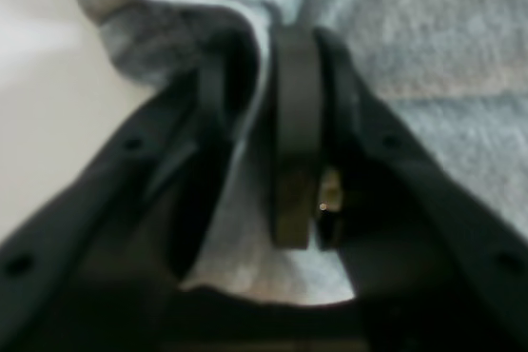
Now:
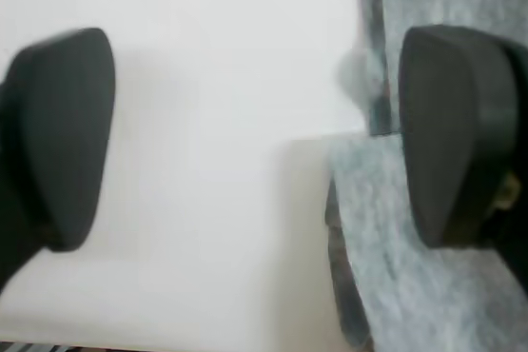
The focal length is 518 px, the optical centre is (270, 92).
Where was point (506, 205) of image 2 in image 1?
on the gripper
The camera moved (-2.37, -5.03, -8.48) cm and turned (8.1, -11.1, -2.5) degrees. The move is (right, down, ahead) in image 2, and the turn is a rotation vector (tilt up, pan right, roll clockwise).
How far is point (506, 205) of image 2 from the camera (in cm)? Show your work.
Same point in image 1: it moves with the camera, so can't triangulate
Depth ≈ 7.9 cm
